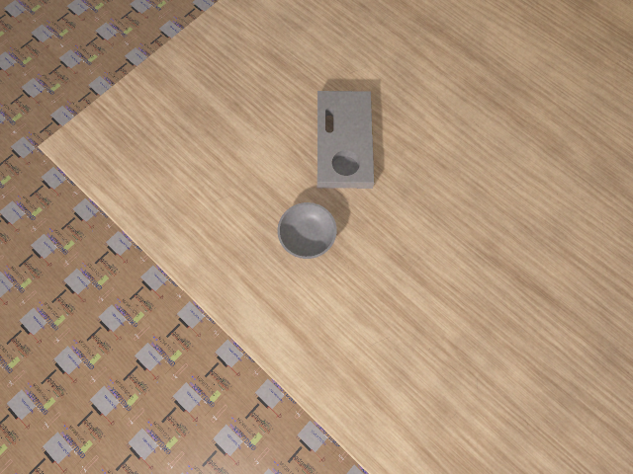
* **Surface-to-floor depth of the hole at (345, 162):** 0.7 inches
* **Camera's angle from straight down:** 17°
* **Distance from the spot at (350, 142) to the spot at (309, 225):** 5.1 inches
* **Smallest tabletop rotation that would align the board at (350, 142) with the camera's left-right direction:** 90°
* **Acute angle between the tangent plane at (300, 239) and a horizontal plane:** 1°
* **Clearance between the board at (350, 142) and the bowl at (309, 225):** 1.2 inches
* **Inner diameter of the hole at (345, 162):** 1.5 inches
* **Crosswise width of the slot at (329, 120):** 0.5 inches
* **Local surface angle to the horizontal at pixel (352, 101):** 0°
